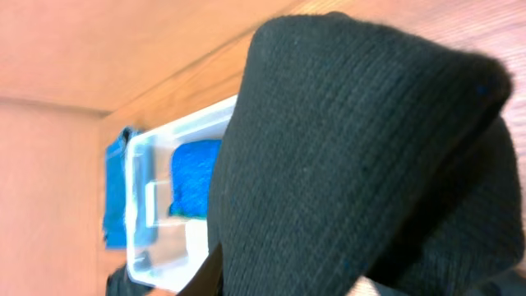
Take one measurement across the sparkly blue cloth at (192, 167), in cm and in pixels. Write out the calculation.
Physical span ≈ 15.8 cm
Endpoints: (183, 215), (198, 141)
Apparent span = √((198 − 183)² + (215 − 141)²) = 76 px
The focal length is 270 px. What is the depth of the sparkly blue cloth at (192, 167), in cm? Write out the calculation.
Depth = focal length × physical span / apparent span = 270 × 15.8 / 76 = 56.1 cm
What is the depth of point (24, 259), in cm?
80.7
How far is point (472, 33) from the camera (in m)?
0.317
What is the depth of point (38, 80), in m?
0.710
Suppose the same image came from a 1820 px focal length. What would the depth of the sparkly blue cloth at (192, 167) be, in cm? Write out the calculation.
Depth = focal length × physical span / apparent span = 1820 × 15.8 / 76 = 378.4 cm
